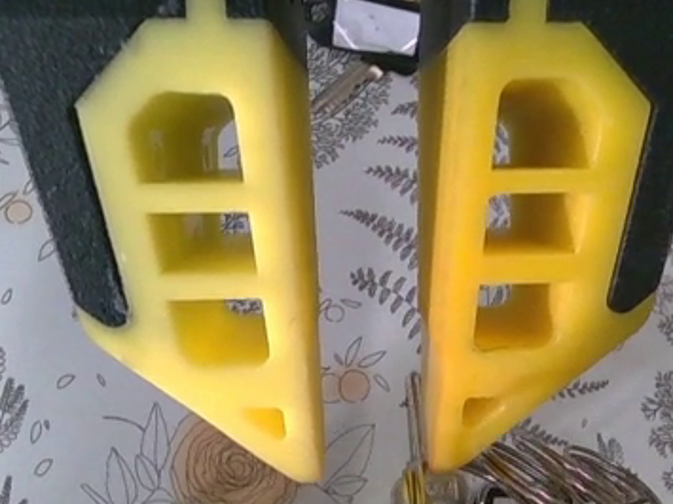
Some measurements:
(1) Which one is farther, camera-wise: the spot at pixel (76, 294) or the spot at pixel (400, 131)?
Solution: The spot at pixel (400, 131)
(2) Camera-wise, the spot at pixel (474, 80) or the spot at pixel (368, 440), which is closer?
Solution: The spot at pixel (474, 80)
(3) Please estimate how far the spot at pixel (54, 141) lies from the spot at pixel (368, 440).
Solution: 17.5 cm
(4) dist the spot at pixel (474, 80) to the spot at pixel (76, 294)?
Solution: 5.0 cm
